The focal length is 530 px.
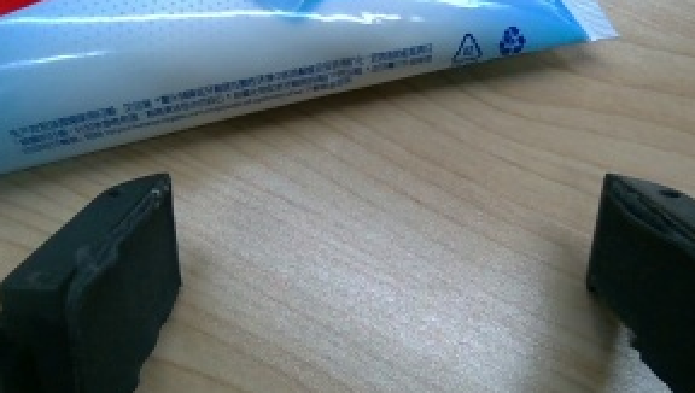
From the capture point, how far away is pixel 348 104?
123 mm

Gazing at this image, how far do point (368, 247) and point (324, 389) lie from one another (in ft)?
0.09

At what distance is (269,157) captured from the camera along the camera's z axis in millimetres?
117

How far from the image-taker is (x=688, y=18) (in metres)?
0.14

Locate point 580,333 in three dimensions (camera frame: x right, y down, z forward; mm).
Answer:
(44, 26, 101)

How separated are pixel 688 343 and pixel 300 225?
2.71 inches

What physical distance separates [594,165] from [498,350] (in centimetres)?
4.8

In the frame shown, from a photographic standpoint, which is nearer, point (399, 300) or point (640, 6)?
point (399, 300)

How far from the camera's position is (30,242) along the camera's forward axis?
0.352 ft

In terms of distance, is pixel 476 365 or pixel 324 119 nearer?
pixel 476 365

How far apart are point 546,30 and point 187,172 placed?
87 millimetres

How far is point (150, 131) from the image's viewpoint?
0.11 meters

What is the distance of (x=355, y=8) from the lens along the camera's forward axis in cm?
10.5

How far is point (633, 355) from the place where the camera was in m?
0.10

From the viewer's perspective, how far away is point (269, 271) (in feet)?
0.35

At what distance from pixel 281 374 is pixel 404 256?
0.03 metres

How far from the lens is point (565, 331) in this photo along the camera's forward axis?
0.10m

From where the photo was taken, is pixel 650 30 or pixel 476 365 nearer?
pixel 476 365

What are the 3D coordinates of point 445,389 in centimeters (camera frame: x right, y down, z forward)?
(1.8, 3.5, 9.6)

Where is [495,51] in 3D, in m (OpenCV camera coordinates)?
(0.033, -0.032, 0.117)

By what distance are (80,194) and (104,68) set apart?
0.03 metres
